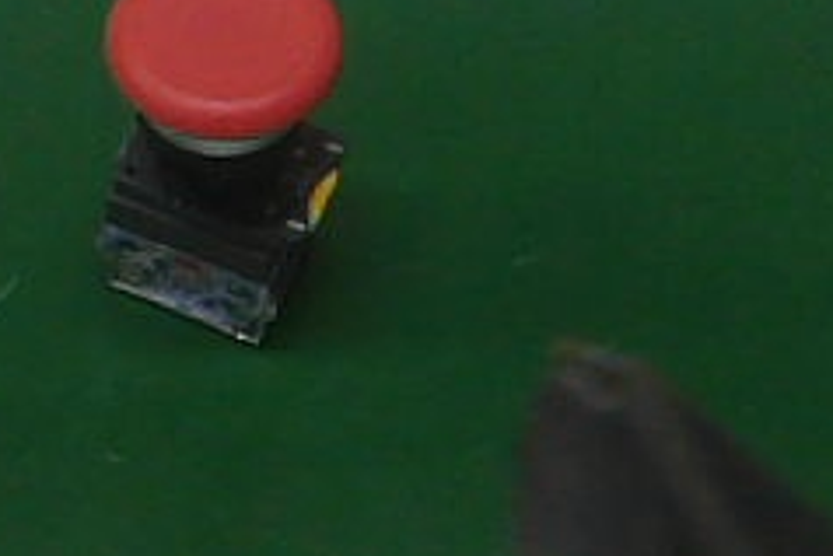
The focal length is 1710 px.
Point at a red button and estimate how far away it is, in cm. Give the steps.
Location: (218, 33)
Edge pixels: (110, 43), (341, 43)
Apparent size = 341 − 110 = 231 px
True size ≈ 3.7 cm
Depth = focal length × true size / apparent size = 1710 × 3.7 / 231 = 27.4 cm
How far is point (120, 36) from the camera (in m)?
0.28
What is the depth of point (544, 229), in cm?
34.1
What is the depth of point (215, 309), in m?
0.32
